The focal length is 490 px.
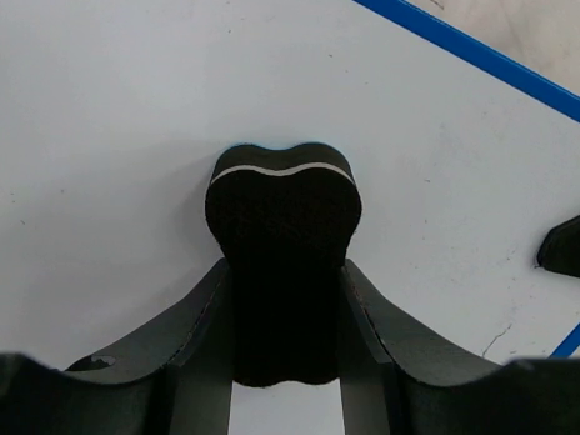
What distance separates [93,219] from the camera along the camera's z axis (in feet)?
0.460

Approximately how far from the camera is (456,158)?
133 mm

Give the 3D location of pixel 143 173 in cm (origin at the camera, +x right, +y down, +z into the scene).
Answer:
(-4.0, -1.2, 13.5)

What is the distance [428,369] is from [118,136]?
3.90 inches

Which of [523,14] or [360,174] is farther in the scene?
[523,14]

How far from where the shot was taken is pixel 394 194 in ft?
0.451

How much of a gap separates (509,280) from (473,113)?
0.054 metres

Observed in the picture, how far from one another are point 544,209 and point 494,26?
0.231 meters

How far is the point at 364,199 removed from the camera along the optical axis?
0.138 meters

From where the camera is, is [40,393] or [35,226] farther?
[35,226]

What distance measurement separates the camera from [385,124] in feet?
0.424

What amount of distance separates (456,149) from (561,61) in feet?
0.857

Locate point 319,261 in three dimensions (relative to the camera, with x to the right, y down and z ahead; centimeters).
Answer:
(0.8, 1.2, 12.9)

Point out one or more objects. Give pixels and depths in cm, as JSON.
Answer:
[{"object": "small black bone-shaped eraser", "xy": [281, 233], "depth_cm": 12.4}]

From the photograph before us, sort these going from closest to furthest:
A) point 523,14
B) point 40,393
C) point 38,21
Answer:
point 40,393
point 38,21
point 523,14

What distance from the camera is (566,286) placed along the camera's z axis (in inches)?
5.82

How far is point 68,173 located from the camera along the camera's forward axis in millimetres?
134

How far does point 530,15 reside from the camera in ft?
1.094
